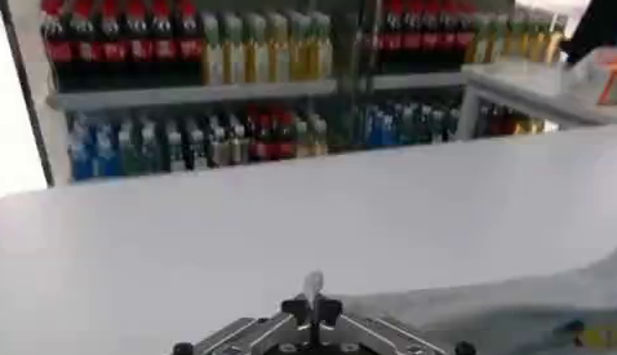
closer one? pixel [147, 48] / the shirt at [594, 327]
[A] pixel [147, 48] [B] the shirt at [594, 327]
B
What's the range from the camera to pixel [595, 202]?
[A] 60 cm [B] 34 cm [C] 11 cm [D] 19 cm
A
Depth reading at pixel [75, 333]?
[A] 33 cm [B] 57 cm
A
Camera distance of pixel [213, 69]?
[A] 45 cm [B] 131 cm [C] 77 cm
B
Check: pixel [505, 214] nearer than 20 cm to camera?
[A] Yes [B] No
B
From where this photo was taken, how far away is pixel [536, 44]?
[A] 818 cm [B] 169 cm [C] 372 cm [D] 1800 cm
B
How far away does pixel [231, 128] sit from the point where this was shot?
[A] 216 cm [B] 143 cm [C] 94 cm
B
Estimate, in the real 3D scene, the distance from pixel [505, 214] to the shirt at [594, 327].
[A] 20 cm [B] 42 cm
A
